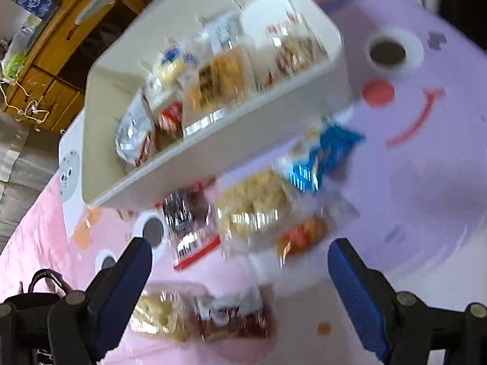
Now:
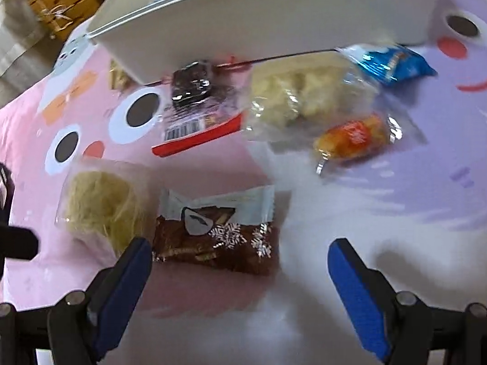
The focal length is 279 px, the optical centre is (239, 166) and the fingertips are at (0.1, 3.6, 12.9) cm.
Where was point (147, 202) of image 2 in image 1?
[186, 310]
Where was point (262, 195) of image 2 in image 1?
[252, 294]
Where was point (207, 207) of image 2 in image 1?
[222, 308]
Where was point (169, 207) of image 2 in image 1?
[200, 311]
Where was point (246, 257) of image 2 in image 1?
[255, 329]
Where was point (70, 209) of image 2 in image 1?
[139, 323]
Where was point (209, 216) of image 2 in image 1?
[225, 313]
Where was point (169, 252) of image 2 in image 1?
[211, 335]
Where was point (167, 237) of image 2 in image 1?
[206, 327]
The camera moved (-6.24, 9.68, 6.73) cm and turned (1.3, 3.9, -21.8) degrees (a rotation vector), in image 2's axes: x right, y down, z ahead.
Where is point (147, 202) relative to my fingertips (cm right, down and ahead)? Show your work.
Match in image 1: (186, 310)
Lens distortion: too large to triangulate
Depth by eye ≈ 19.2 cm
Right of the camera ≈ -6.6 cm
Down from the camera ≈ 2.6 cm
Offset = (right, down, depth) - fingertips = (-6.6, 2.6, 19.2) - (0.1, 3.6, 12.9) = (-6.7, -1.0, 6.3) cm
Between the fingers? no
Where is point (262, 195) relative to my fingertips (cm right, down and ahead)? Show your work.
Match in image 1: (252, 294)
Lens distortion: too large to triangulate
Depth by eye ≈ 16.7 cm
Right of the camera = (x - centre x) × depth / focal length = (262 - 239) × 16.7 / 279 = 1.4 cm
Down from the camera = (y - centre y) × depth / focal length = (195 - 166) × 16.7 / 279 = 1.7 cm
Offset = (right, down, depth) - fingertips = (1.4, 1.7, 16.7) - (0.1, 3.6, 12.9) = (1.3, -1.9, 3.8) cm
Between the fingers? no
